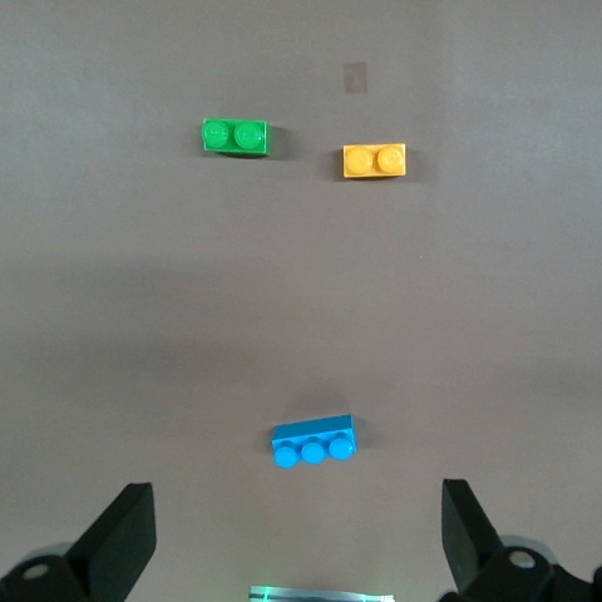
Lateral offset direction of the yellow block relative to the TCP: left or right?
Answer:
My answer: right.
Tell me how much farther the gripper must advance to line up with the yellow block.
Answer:
0.328 meters ahead.
Up-down offset from the TCP line to the yellow block, per the wrist camera?
Answer:
0.178 meters up in the wrist view.
